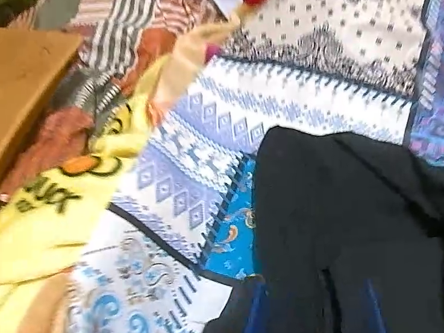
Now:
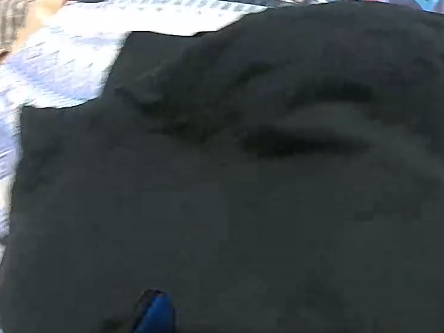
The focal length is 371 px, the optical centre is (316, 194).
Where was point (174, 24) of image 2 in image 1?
[315, 100]
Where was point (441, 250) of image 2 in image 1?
out of view
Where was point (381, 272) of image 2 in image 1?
out of view
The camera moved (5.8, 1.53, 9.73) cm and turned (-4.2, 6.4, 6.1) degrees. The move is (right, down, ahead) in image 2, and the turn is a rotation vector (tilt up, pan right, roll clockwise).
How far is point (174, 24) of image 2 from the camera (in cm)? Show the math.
Match in image 1: (315, 100)
Lens distortion: too large to triangulate
Depth ~ 25.3 cm
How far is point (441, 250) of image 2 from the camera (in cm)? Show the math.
Match in image 1: out of view, so can't triangulate
Depth ~ 11.6 cm
